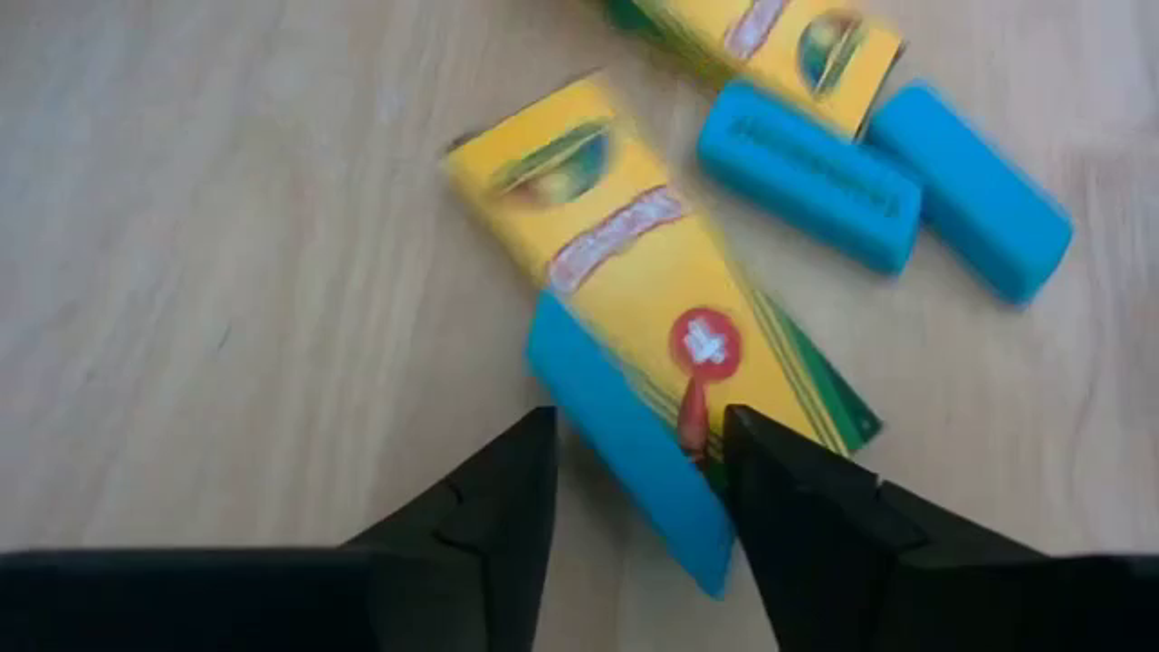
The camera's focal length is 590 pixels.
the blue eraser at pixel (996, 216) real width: 2.0 centimetres
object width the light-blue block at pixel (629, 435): 1.1 centimetres
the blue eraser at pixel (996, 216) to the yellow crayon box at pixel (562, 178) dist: 8.9 centimetres
